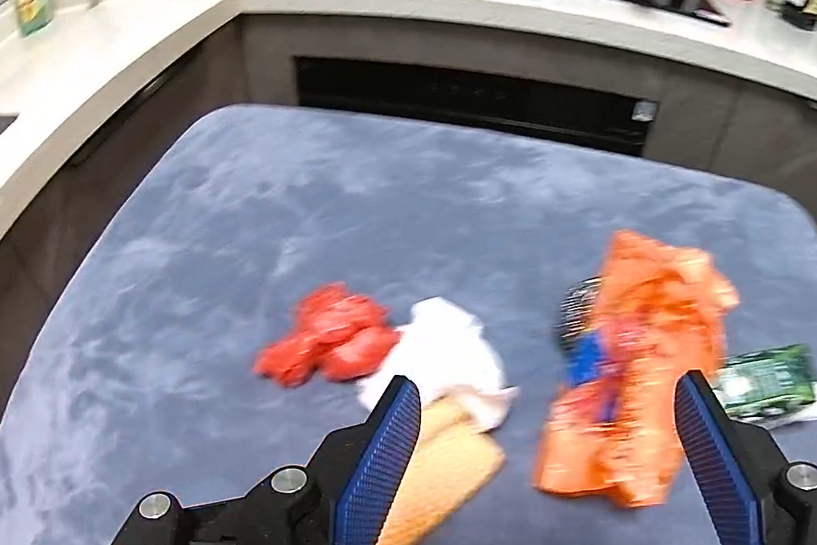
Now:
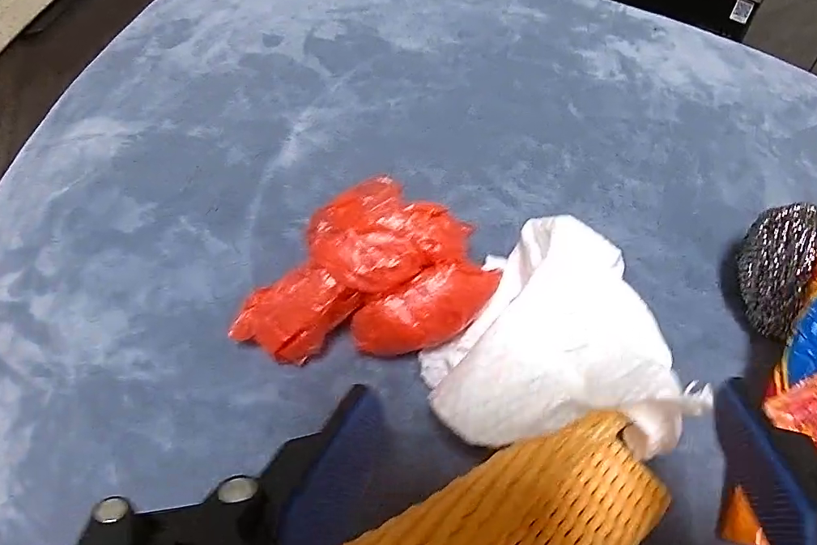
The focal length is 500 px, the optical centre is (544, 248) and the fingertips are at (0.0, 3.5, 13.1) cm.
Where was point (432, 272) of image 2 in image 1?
[364, 331]
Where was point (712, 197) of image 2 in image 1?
[557, 278]
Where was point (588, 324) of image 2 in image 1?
[437, 354]
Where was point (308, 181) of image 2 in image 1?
[295, 284]
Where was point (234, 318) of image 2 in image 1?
[255, 362]
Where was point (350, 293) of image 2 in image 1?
[319, 345]
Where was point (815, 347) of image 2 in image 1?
[581, 368]
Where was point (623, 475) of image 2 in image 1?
[466, 439]
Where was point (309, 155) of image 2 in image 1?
[294, 268]
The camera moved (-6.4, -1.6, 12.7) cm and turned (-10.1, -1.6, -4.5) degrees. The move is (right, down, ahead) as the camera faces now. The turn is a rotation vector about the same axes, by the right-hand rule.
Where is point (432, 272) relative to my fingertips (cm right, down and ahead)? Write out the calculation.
Same point in image 1: (364, 331)
Lens distortion: too large to triangulate
Depth by eye ≈ 15.1 cm
Right of the camera = (x - centre x) · depth / focal length = (432 - 544) · 15.1 / 500 = -3.4 cm
Down from the camera = (y - centre y) · depth / focal length = (272 - 248) · 15.1 / 500 = 0.7 cm
Offset = (right, down, depth) - fingertips = (-3.4, 0.7, 15.1) - (0.0, 3.5, 13.1) = (-3.4, -2.8, 2.0) cm
Between the fingers? no
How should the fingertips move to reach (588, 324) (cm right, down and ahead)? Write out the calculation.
Same point in image 1: (437, 354)
Lens distortion: small
Without the rotation = (437, 354) rotated by (10.1, 1.6, 4.5) degrees = (449, 256)
Disparity in x = 449 - 588 = -139 px
Pixels from centre = 449 - 544 = -95 px
Depth = (focal length · move right - pixels from centre · move ahead) / disparity = (500 · (-6.4) - (-95) · 12.7) / (-139) = (-3200 - (-1206.5)) / (-139) = -1993.5 / (-139) = 14.3 cm
Right of the camera = (x - centre x) · depth / focal length = (588 - 544) · 14.3 / 500 = 1.3 cm
Down from the camera = (y - centre y) · depth / focal length = (324 - 248) · 14.3 / 500 = 2.2 cm
Offset = (right, down, depth) - fingertips = (1.3, 2.2, 14.3) - (0.0, 3.5, 13.1) = (1.3, -1.3, 1.2) cm
Between the fingers? no
